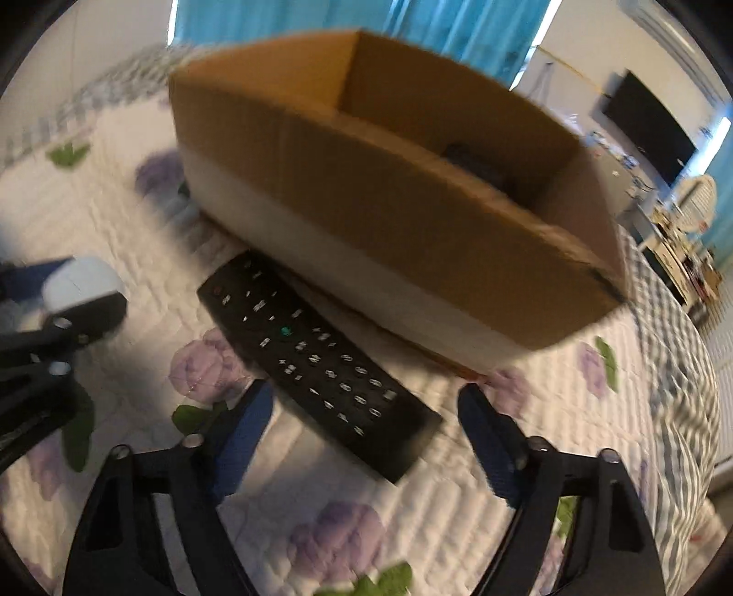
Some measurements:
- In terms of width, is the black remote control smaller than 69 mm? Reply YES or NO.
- YES.
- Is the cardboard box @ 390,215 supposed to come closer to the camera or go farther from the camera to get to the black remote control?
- Farther.
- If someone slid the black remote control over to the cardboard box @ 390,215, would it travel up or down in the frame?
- Up.
